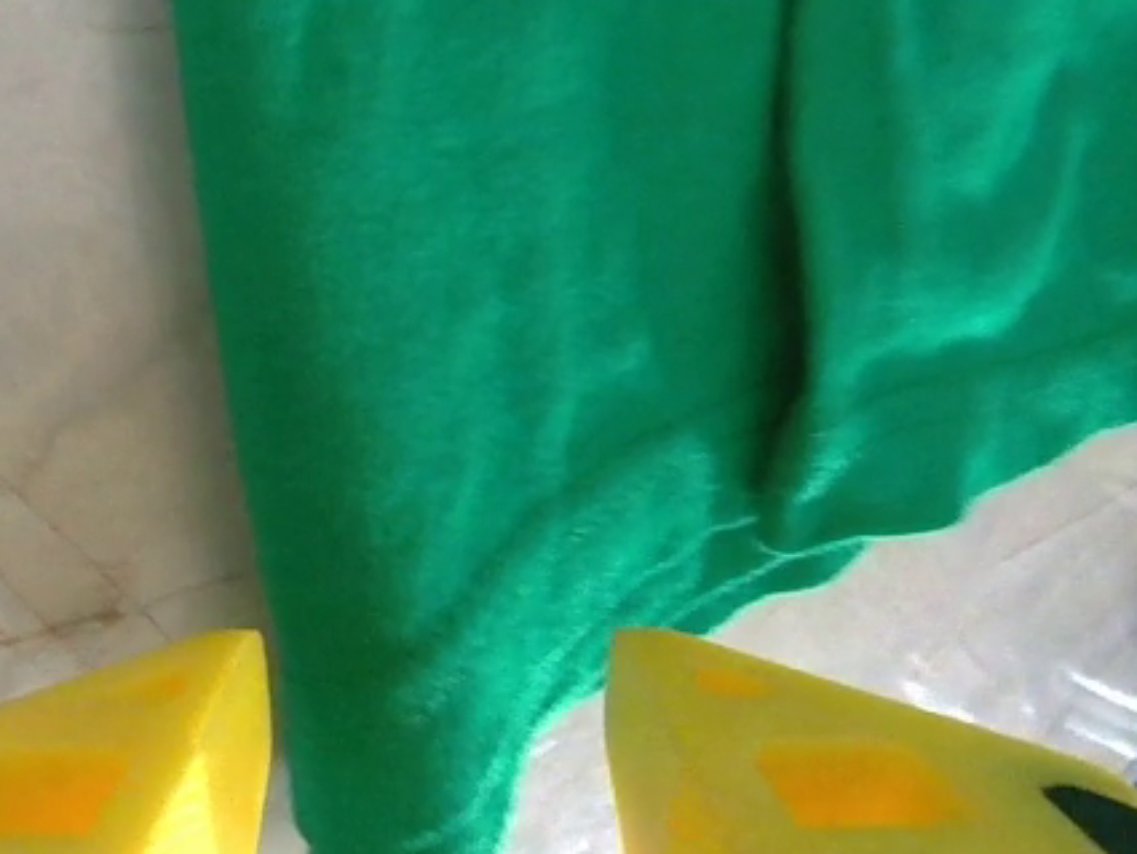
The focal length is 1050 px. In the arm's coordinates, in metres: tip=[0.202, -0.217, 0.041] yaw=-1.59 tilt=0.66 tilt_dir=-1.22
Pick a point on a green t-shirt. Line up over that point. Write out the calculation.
Green t-shirt: pixel (659, 44)
Going straight down, the gripper lands at: (342, 608)
Error right in the image ≈ 0.044 m
Error up in the image ≈ 0.055 m
Image right, in the arm's axes = (cos(yaw), sin(yaw)) = (cos(-1.59), sin(-1.59)) = (-0.019, -1.000)
Image up, in the arm's axes = (-sin(yaw), cos(yaw)) = (1.000, -0.019)
Move = error right × image right + error up × image up = 0.044 × (-0.019, -1.000) + 0.055 × (1.000, -0.019) = (0.054, -0.045) m
New position = tip + move = (0.202, -0.217) + (0.054, -0.045) = (0.256, -0.262) m
Length of the move = √(0.054² + (-0.045)²) = 0.070 m
Lined up before the move (within 0.02 m)? 0.070 ≥ 0.02, so no
